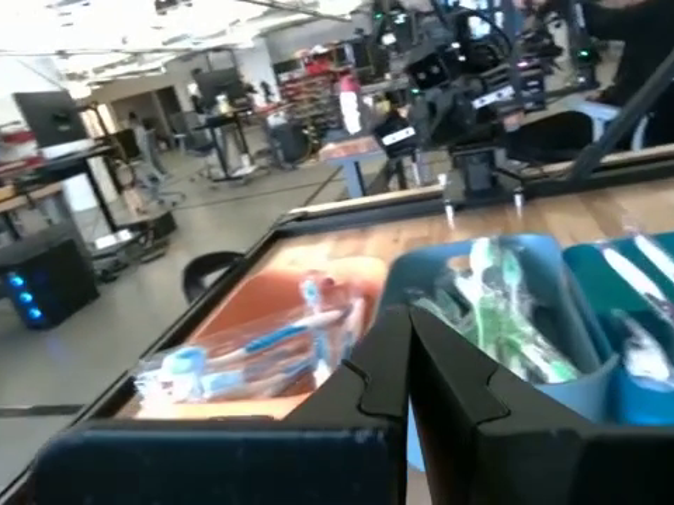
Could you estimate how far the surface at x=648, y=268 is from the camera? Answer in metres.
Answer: Approximately 0.348 m.
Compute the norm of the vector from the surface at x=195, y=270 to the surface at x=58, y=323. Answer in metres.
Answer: Approximately 3.418 m.
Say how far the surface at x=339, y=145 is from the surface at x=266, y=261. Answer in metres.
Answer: Approximately 1.373 m.
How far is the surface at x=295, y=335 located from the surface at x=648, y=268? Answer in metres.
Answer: Approximately 0.291 m.
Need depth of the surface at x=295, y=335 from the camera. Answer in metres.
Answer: Approximately 0.377 m.
